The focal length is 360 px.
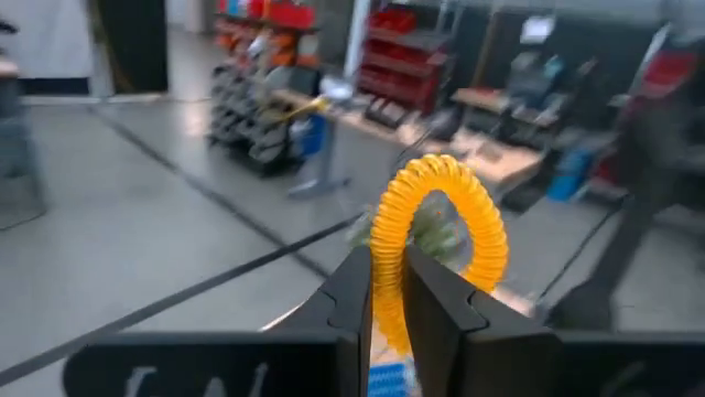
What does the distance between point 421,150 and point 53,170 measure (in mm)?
2683

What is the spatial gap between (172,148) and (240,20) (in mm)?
1367

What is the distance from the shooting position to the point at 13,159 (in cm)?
215.6

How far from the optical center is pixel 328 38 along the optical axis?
5.715m

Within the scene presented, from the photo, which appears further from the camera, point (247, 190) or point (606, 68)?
point (606, 68)

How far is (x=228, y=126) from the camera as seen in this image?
10.555 ft

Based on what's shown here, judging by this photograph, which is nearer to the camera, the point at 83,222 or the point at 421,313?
the point at 421,313

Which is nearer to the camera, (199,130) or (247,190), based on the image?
(247,190)

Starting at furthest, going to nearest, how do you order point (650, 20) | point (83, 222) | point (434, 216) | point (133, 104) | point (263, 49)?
point (133, 104), point (650, 20), point (263, 49), point (83, 222), point (434, 216)

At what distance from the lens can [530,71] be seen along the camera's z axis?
4.335m

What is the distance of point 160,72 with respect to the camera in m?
4.255

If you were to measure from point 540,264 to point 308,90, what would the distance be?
6.963 feet

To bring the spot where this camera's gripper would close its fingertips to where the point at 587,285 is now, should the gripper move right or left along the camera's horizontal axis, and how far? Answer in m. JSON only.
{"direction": "right", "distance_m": 0.350}

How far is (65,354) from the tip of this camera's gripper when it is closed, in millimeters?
1811

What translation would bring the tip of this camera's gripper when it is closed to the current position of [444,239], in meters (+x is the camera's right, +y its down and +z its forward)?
(0.144, 0.047, 0.508)

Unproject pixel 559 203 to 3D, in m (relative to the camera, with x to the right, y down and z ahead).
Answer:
(2.181, 0.020, 3.796)

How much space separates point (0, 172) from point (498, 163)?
10.053 feet

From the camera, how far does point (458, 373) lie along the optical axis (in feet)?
0.201

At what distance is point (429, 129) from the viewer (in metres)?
2.223

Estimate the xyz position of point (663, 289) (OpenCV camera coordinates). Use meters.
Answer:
(2.277, 0.648, 2.605)

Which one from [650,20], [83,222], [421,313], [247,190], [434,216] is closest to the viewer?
[421,313]

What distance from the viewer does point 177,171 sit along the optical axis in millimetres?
2957

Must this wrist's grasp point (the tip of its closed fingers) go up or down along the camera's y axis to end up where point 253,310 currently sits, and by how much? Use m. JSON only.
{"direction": "down", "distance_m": 0.516}

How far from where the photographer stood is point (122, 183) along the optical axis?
2.628 meters

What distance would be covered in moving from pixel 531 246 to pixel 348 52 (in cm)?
413.4

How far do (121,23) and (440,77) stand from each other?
3.810 m

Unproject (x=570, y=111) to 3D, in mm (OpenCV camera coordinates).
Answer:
(2476, -1033, 4080)
